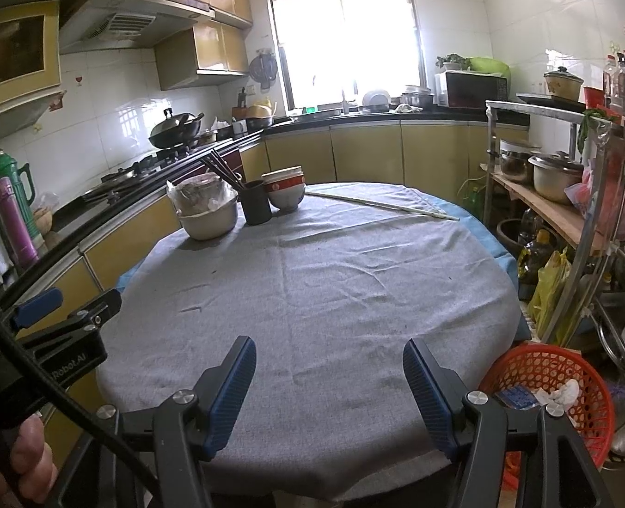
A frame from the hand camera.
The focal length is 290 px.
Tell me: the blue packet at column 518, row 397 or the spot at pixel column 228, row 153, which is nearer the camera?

The blue packet at column 518, row 397

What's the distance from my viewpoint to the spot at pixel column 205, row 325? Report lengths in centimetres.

43.0cm

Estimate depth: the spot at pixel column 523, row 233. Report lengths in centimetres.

93.4cm

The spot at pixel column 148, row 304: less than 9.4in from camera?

No

